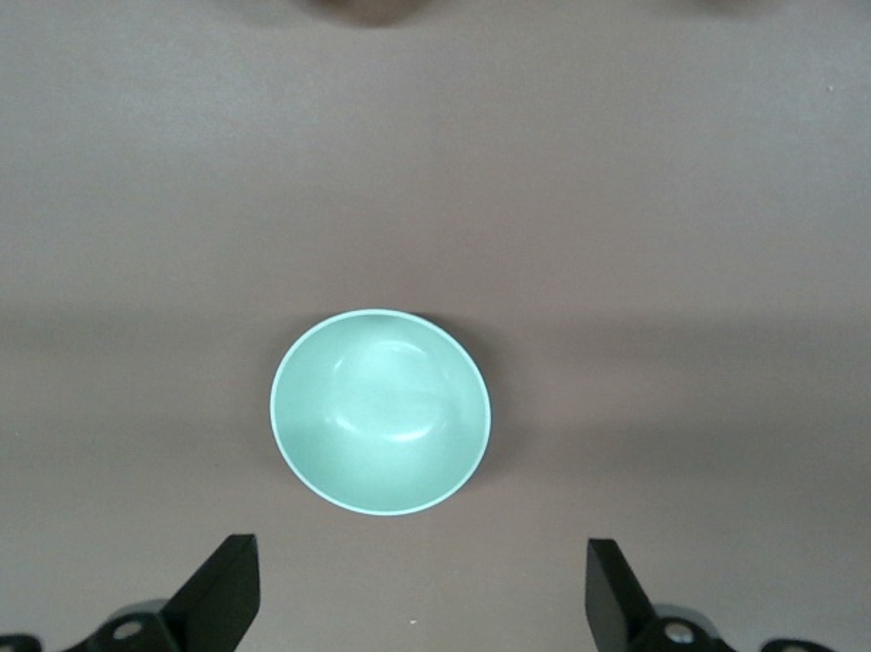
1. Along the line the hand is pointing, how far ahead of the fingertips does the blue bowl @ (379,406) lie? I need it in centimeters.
22.6
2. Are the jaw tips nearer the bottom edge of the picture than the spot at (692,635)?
no
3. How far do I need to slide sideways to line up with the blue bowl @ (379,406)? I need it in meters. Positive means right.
-0.046
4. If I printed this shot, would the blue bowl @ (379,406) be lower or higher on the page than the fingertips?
higher
